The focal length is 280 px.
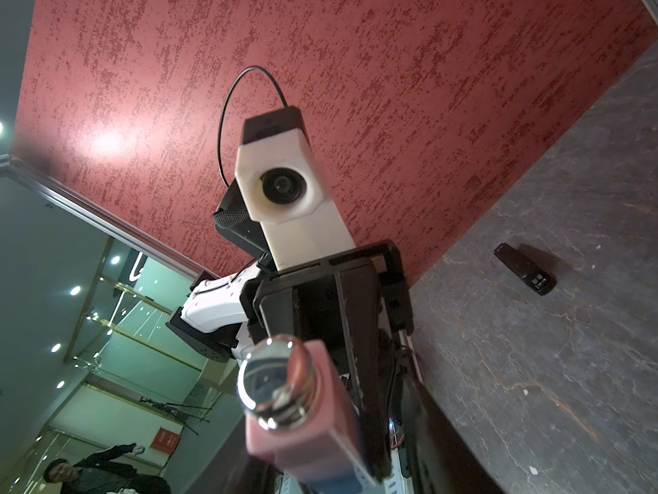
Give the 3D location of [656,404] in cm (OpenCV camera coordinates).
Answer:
(31.7, 14.2, 25.8)

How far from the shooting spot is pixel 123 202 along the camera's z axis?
706 millimetres

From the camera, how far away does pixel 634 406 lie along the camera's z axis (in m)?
0.27

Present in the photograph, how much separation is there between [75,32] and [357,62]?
550mm

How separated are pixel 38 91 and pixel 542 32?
1.02m

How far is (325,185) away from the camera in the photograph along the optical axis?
0.443 ft

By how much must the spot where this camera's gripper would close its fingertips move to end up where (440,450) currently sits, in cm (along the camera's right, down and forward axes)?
(2.2, -0.5, -3.2)

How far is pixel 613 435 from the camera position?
27.3cm

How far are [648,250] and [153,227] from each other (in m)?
0.94

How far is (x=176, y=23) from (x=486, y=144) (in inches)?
26.46

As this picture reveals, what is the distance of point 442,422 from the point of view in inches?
2.87

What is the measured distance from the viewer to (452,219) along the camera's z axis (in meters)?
0.68

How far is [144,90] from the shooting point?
23.08 inches

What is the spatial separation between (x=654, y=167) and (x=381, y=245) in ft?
1.51

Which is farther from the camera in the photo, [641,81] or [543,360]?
[641,81]

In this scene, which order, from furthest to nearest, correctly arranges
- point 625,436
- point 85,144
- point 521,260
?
point 85,144 → point 521,260 → point 625,436

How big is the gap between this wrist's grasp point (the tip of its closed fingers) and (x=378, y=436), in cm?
1.8

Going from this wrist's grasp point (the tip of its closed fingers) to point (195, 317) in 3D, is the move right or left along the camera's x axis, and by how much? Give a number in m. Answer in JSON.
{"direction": "left", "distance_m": 0.195}

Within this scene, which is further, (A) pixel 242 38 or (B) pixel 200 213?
(B) pixel 200 213

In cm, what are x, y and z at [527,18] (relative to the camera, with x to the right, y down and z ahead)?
(37.4, -39.9, 49.7)

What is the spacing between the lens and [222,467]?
6.4 cm

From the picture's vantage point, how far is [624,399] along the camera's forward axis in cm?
27.9

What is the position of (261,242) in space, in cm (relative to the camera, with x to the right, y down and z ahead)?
(-5.8, -0.4, 24.5)

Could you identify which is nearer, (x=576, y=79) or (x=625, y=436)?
(x=625, y=436)

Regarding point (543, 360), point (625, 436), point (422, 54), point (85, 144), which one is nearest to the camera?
point (625, 436)

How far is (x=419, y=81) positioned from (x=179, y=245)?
692mm

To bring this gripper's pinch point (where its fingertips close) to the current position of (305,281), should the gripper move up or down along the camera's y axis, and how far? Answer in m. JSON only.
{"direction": "up", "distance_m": 0.031}
